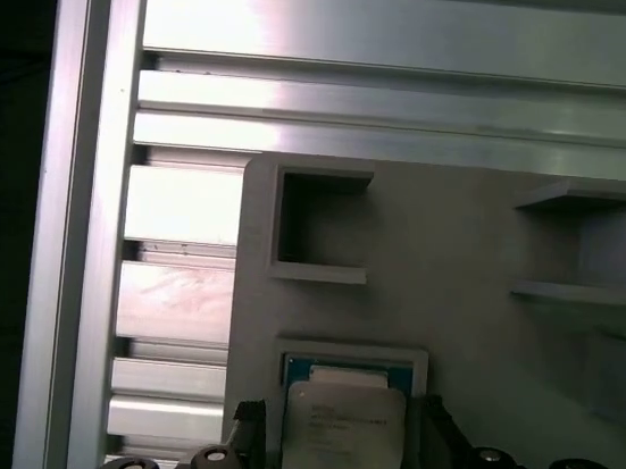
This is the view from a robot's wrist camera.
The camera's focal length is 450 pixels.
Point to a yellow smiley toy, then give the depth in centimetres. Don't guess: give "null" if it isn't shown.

null

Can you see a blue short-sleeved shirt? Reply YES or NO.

NO

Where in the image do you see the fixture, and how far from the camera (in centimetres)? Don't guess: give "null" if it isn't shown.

465,234, 17.9 centimeters

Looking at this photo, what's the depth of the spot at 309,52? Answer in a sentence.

Measured from the camera, the spot at 309,52 is 18.9 centimeters away.

